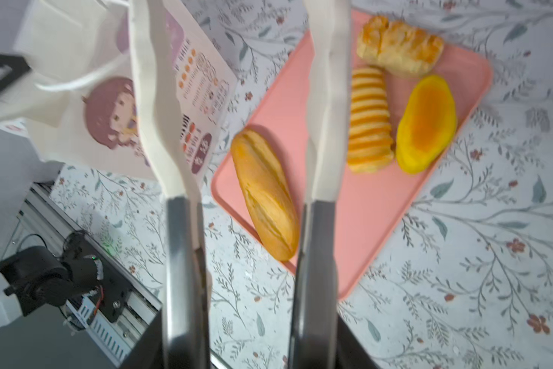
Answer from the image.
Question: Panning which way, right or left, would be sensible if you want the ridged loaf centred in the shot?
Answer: right

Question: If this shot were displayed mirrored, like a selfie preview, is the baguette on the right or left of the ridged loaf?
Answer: right

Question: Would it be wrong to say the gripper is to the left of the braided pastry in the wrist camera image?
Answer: no

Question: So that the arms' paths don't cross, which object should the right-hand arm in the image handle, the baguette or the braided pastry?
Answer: the braided pastry

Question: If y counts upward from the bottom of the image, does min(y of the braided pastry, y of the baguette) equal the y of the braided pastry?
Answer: no

